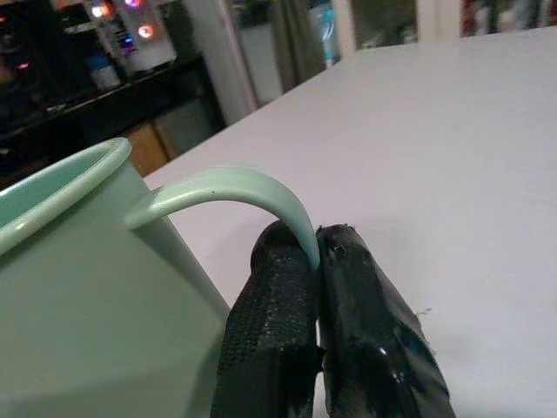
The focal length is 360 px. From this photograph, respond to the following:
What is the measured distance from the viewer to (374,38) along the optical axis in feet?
3.820

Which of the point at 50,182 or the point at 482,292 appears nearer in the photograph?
the point at 50,182

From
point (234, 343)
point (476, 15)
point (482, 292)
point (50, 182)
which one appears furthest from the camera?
point (476, 15)

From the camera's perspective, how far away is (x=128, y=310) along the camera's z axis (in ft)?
0.266

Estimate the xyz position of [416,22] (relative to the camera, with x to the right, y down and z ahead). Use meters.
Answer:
(0.398, -0.548, 1.040)

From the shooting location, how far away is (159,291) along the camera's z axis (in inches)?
3.41

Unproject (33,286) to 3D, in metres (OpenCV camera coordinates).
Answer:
(-0.049, 0.015, 0.069)

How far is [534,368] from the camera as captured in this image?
0.172 meters

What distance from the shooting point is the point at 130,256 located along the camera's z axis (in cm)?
8.1

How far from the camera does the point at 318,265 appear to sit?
8.0 cm

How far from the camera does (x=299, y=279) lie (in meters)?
0.069

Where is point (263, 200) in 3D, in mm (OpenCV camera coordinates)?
(-4, -2, 75)

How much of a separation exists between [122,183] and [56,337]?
0.035m

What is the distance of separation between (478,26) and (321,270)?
1.181 meters

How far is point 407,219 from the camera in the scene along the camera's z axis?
0.292m

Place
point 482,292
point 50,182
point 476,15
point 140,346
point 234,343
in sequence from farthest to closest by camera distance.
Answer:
point 476,15
point 482,292
point 50,182
point 140,346
point 234,343

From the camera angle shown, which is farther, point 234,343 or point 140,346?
point 140,346

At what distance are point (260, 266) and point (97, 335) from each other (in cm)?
4.0

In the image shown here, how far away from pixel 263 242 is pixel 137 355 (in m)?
0.041

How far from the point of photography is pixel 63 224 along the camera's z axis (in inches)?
2.77

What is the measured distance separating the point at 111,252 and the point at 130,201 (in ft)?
0.040

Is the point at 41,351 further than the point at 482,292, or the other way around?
the point at 482,292

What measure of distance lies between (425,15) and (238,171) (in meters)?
1.145
